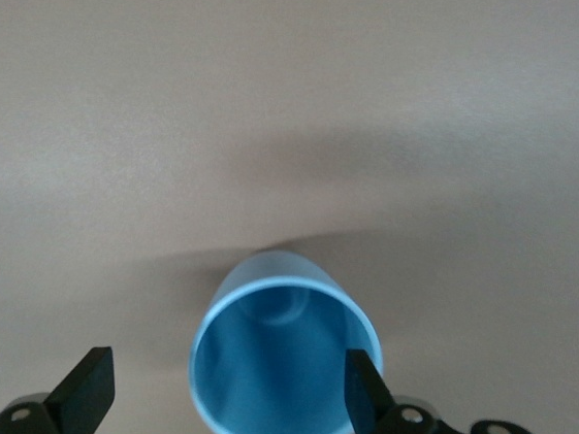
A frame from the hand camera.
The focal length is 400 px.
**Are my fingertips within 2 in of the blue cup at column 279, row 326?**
no

